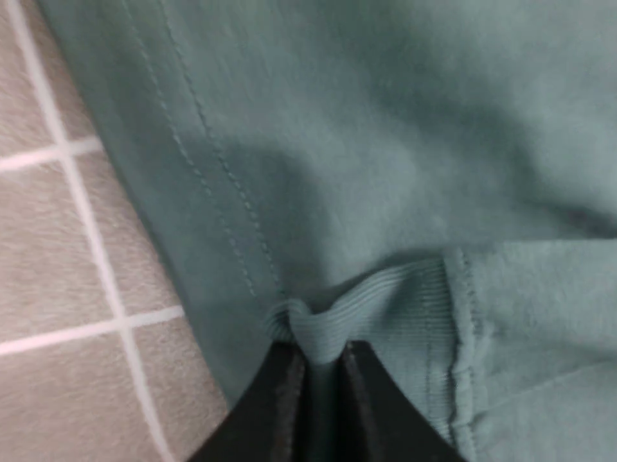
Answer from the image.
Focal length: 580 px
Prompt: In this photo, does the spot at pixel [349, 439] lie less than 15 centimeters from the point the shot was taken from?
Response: Yes.

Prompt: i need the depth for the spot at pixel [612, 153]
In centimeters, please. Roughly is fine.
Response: Approximately 12 centimeters.

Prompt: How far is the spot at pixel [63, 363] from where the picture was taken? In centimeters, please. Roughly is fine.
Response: Approximately 13 centimeters.

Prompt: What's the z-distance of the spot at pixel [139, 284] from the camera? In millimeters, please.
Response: Approximately 127 millimeters.

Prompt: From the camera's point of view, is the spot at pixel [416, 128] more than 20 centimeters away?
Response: No.

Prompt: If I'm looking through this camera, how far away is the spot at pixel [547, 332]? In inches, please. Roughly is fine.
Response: Approximately 5 inches.

